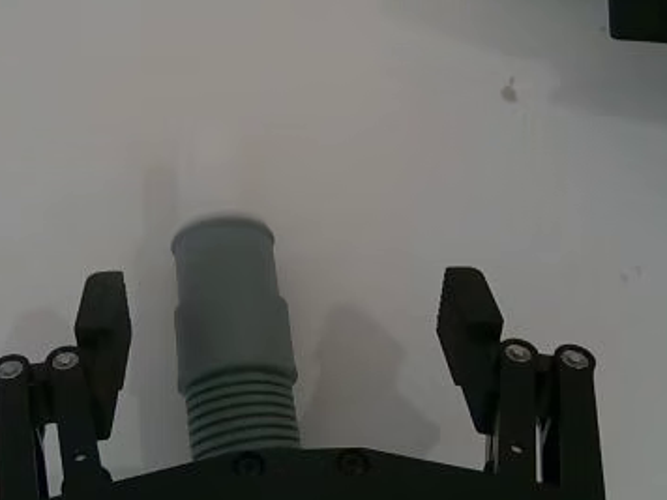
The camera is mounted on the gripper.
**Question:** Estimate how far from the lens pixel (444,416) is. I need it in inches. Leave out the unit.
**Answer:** 8.1

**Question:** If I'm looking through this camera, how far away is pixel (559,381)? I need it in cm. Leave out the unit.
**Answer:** 15.1

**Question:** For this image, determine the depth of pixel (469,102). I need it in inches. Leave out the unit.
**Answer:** 9.8

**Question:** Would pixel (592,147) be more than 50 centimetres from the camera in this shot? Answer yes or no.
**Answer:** no

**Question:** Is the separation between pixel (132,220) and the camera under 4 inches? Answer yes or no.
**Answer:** no

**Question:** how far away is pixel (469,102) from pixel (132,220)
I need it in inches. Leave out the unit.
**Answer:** 4.6

